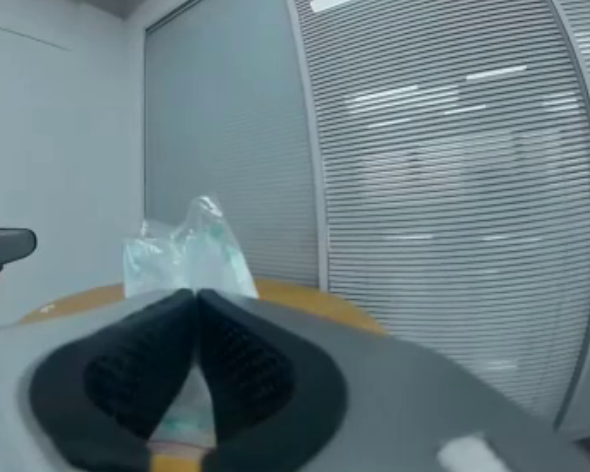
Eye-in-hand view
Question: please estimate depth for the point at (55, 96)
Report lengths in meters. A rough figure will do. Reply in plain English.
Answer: Close to 0.91 m.

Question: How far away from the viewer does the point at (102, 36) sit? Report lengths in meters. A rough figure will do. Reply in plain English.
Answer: 1.10 m or so.

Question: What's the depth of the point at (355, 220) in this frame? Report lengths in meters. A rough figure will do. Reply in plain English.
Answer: 1.05 m or so.

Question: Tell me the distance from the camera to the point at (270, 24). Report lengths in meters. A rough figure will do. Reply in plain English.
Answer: 1.00 m.

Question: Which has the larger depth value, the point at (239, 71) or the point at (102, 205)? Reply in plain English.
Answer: The point at (102, 205) is deeper.

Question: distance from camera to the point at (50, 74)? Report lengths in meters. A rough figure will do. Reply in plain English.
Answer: 0.85 m from the camera.

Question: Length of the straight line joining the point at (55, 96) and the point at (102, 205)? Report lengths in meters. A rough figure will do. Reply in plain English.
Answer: I'd say 0.75 m.

